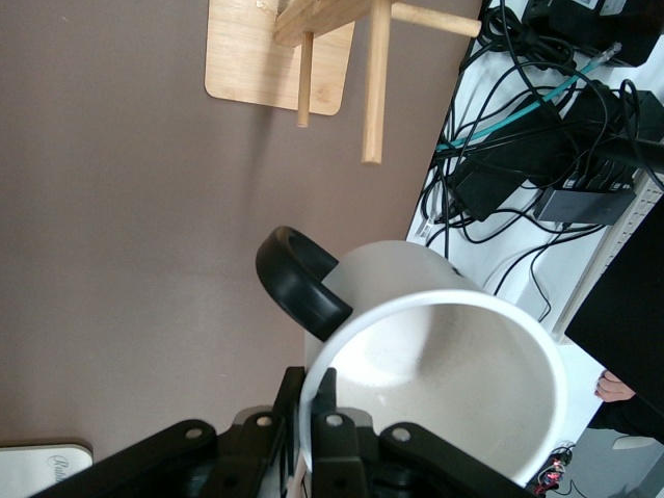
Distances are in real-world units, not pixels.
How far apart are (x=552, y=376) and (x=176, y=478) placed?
0.421 ft

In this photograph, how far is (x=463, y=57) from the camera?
0.524m

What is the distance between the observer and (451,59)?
1.713 feet

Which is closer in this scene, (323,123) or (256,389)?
(323,123)

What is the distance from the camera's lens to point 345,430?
0.372 feet

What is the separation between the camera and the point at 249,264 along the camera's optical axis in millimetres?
566

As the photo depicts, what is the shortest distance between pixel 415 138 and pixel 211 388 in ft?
1.608

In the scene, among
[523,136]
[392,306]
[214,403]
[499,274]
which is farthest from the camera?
[499,274]

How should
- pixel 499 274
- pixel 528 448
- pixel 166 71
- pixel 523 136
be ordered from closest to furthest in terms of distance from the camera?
pixel 528 448 → pixel 166 71 → pixel 523 136 → pixel 499 274

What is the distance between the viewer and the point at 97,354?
55.9cm

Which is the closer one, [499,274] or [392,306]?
[392,306]

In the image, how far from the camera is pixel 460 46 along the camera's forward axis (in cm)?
51.8

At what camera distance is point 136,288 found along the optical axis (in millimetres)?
535

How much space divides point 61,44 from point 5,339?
0.372 m

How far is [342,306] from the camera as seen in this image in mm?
133

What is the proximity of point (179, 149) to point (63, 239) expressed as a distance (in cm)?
17.8

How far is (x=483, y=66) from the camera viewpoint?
1.767 ft

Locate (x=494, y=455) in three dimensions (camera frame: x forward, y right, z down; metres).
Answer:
(0.166, 0.068, 0.087)

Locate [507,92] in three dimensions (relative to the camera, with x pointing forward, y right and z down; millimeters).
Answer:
(565, 248, -221)

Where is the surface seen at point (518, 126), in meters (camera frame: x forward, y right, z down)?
(0.546, 0.253, -0.167)

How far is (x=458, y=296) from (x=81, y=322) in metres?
0.559

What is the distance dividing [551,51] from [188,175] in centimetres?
49.3

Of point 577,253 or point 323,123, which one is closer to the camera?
point 323,123
